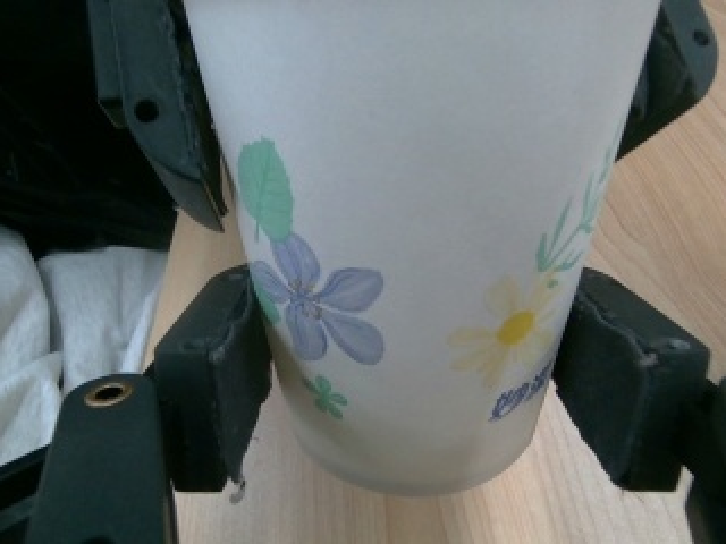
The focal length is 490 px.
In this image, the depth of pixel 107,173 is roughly 311 millimeters.
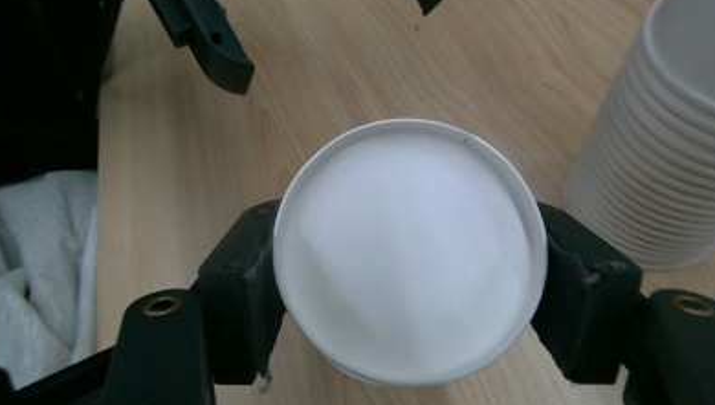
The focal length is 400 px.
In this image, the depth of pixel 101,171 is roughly 285 millimeters.
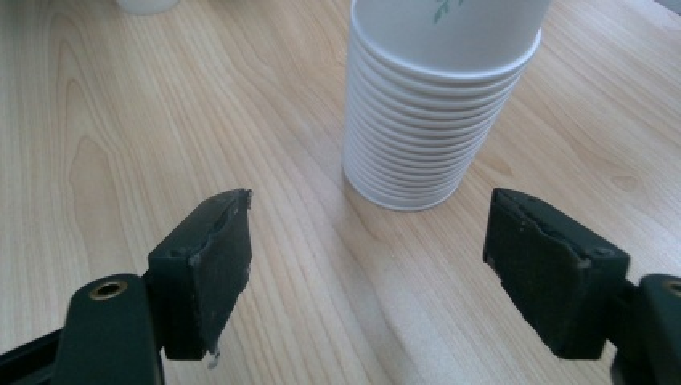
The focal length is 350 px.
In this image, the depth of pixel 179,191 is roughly 200 millimeters.
